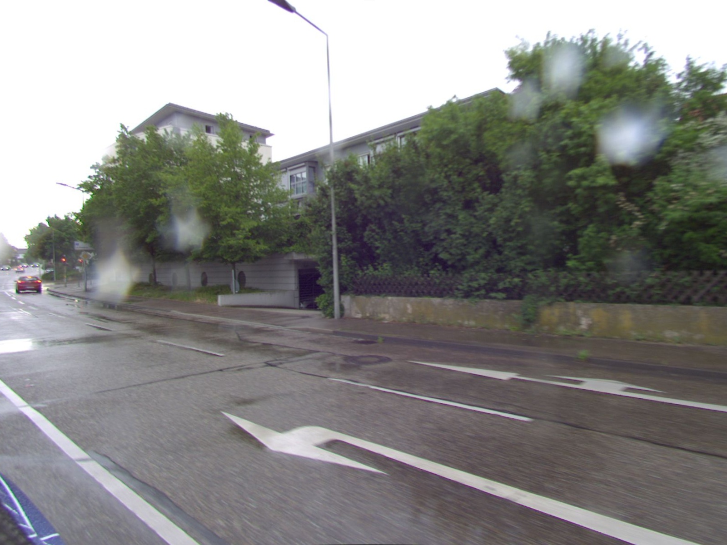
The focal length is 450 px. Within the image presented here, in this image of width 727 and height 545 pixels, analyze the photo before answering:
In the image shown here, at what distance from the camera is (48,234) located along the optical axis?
7267cm

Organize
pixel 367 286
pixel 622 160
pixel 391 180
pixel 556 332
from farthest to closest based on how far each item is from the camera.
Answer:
pixel 367 286
pixel 391 180
pixel 556 332
pixel 622 160

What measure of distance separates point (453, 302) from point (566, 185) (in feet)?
12.0

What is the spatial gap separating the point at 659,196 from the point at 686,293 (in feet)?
8.26

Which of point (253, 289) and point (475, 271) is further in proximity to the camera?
point (253, 289)

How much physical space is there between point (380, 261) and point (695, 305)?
27.2 feet

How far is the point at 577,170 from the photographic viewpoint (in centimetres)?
940

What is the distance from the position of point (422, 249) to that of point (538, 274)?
338cm

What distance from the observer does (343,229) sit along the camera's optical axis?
13.6m

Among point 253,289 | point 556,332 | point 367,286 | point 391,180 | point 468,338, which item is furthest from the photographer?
point 253,289

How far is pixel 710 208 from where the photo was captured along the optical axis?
7596 mm

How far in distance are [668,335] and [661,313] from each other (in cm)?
40

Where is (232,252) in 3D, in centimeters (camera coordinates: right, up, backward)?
(-610, 92, -2123)

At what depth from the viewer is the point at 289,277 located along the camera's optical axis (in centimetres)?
2244

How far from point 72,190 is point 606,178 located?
3643 cm

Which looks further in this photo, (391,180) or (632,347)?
(391,180)

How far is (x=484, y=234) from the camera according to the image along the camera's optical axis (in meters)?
11.0

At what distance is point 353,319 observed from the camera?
13525 millimetres

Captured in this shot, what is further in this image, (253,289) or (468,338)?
(253,289)

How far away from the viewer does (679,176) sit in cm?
791

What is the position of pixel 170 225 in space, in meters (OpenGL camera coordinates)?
(-9.88, 2.34, -23.45)

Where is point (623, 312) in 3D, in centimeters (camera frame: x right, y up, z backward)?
(497, -75, -858)

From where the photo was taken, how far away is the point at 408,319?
12.0 m
